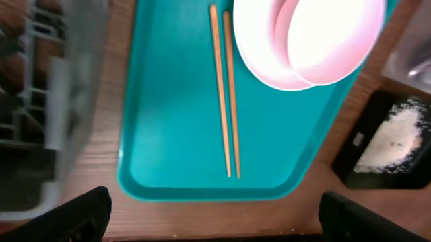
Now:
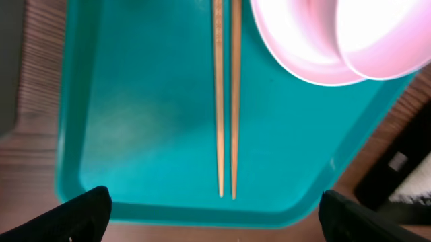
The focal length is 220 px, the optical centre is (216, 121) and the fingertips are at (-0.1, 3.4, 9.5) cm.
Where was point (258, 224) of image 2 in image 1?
[258, 198]
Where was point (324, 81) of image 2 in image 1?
[290, 88]
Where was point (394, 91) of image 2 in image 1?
[344, 88]
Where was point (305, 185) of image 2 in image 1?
[291, 165]
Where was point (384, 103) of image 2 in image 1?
[339, 97]
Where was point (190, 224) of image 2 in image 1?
[208, 199]
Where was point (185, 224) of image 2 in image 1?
[204, 199]
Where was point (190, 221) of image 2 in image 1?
[207, 197]
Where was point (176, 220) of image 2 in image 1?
[197, 197]
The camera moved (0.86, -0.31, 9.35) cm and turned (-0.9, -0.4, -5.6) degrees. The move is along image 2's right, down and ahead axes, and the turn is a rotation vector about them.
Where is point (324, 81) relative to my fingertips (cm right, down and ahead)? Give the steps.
In image 1: (290, 88)
Lens distortion: small
Corrected for the turn = (290, 88) rotated by (0.9, 0.4, 5.6) degrees = (295, 92)
Shift in x = 295 - 324 = -29 px
Pixels from centre = 295 - 216 = 79 px
Depth = (focal length * move right - pixels from centre * move ahead) / shift = (220 * 0.86 - 79 * 9.35) / (-29) = (189.2 - 738.65) / (-29) = -549.45 / (-29) = 18.9 cm
Right of the camera ~ 9.4 cm
Down from the camera ~ -3.5 cm
Offset = (right, down, depth) - fingertips = (9.4, -3.5, 18.9) - (-0.1, 3.4, 9.5) = (9.5, -6.9, 9.4) cm
Between the fingers? no
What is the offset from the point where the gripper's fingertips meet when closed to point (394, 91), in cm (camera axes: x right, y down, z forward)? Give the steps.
In image 1: (344, 88)
Lens distortion: small
Corrected for the turn = (344, 88) rotated by (0.9, 0.4, 5.6) degrees = (349, 97)
Shift in x = 349 - 394 = -45 px
Pixels from centre = 349 - 216 = 133 px
Depth = (focal length * move right - pixels from centre * move ahead) / shift = (220 * 0.86 - 133 * 9.35) / (-45) = (189.2 - 1243.55) / (-45) = -1054.35 / (-45) = 23.4 cm
Right of the camera ~ 19.3 cm
Down from the camera ~ -3.2 cm
Offset = (right, down, depth) - fingertips = (19.3, -3.2, 23.4) - (-0.1, 3.4, 9.5) = (19.4, -6.6, 13.9) cm
Between the fingers? no
